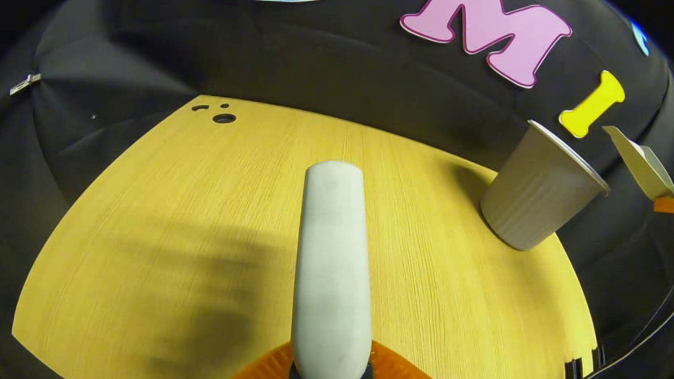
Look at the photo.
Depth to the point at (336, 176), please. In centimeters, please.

about 15.4 cm

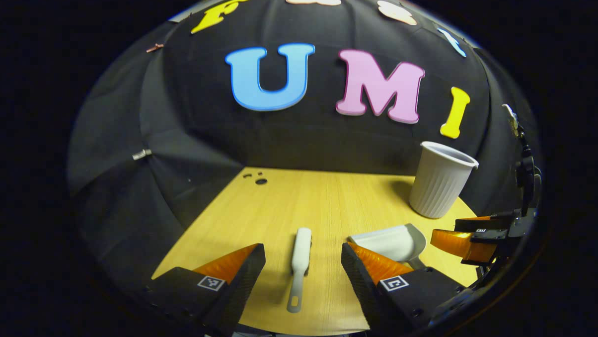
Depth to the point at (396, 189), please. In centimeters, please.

about 59.0 cm

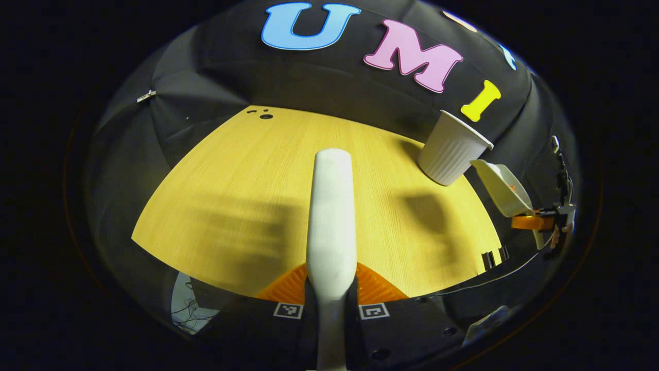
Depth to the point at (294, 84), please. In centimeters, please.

about 55.7 cm

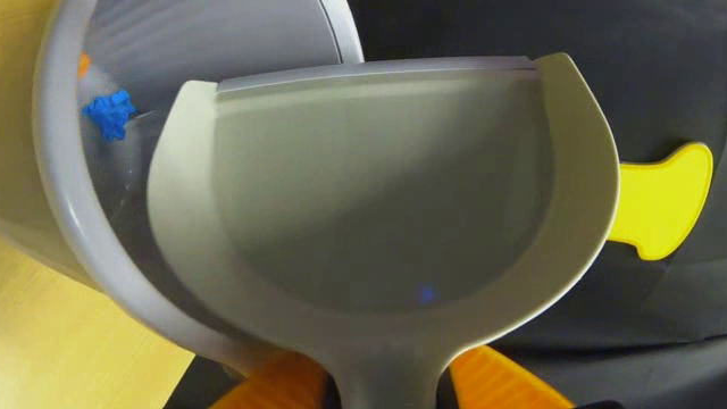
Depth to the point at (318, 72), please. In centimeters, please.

about 17.1 cm

